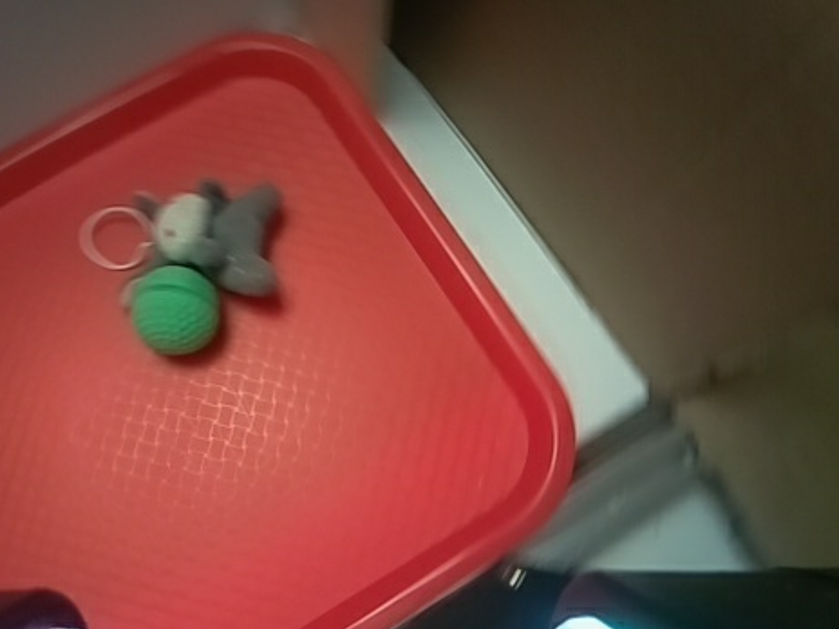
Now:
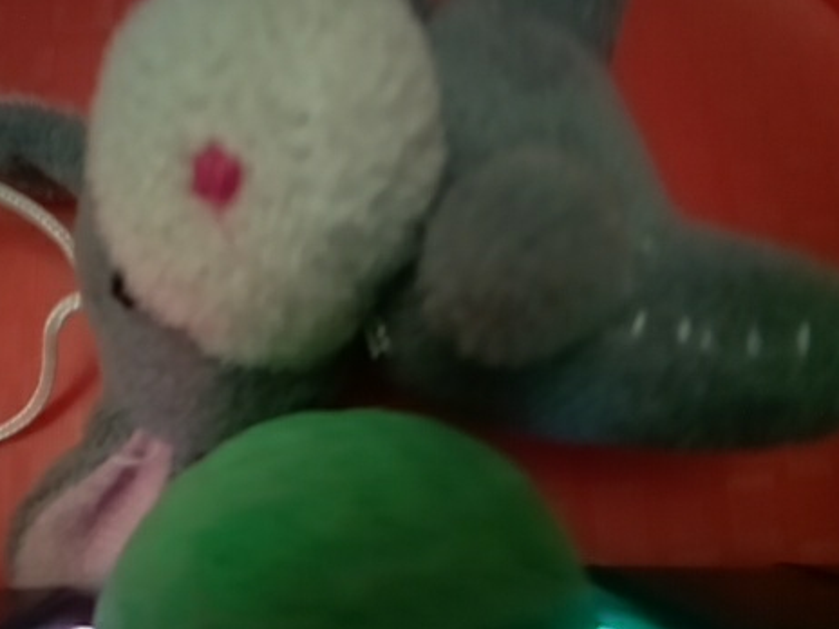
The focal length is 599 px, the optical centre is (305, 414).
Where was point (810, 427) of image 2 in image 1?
[257, 294]
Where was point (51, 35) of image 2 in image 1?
[161, 171]
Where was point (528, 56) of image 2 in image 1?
[236, 223]
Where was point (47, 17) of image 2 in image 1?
[161, 166]
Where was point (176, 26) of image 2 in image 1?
[173, 213]
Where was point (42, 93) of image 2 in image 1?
[155, 188]
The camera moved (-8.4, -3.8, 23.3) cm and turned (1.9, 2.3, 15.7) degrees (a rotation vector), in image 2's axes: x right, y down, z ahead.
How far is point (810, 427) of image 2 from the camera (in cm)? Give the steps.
In image 1: (257, 294)
Lens distortion: too large to triangulate
Depth by eye ≈ 4.2 cm
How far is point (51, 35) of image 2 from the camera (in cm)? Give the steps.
In image 1: (161, 171)
Lens distortion: too large to triangulate
Depth by eye ≈ 8.1 cm
